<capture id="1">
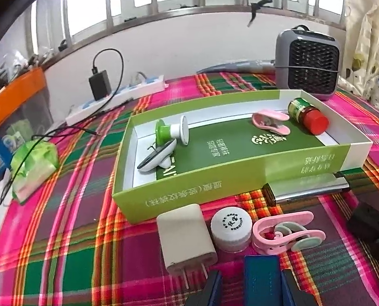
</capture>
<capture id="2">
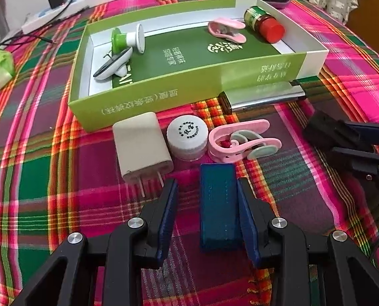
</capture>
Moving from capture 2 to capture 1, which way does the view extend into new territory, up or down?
Up
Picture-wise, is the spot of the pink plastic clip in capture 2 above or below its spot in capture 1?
Above
